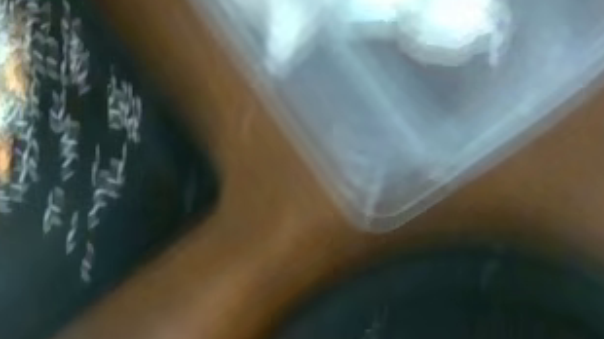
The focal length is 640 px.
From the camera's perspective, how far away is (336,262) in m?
0.357

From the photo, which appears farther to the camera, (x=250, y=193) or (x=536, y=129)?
(x=536, y=129)

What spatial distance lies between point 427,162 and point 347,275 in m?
0.083

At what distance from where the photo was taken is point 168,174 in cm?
33.7

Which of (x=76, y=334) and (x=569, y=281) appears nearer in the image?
(x=76, y=334)

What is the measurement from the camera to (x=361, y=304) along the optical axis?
353 mm

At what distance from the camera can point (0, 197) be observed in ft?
1.010

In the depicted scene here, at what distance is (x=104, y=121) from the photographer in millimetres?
331

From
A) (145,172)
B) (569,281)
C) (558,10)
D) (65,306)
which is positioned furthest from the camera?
(558,10)

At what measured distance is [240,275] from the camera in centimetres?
34.0

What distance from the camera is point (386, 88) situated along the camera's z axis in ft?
1.256

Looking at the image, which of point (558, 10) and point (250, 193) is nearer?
point (250, 193)

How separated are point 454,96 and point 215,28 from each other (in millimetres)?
149

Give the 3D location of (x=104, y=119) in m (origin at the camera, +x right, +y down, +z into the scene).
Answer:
(-0.107, -0.027, 0.332)

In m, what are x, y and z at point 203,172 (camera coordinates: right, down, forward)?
(-0.054, 0.002, 0.341)

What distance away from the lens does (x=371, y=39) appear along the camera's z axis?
15.17 inches

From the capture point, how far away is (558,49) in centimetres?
42.4

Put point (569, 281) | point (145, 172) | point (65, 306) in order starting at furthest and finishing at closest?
point (569, 281)
point (145, 172)
point (65, 306)

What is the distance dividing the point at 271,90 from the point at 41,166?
0.442 feet

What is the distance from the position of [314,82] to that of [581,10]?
0.615 ft

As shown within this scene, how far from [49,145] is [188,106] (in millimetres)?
78

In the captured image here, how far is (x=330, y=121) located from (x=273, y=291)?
0.102m

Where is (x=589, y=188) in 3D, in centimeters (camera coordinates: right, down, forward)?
(17.4, 1.2, 41.7)
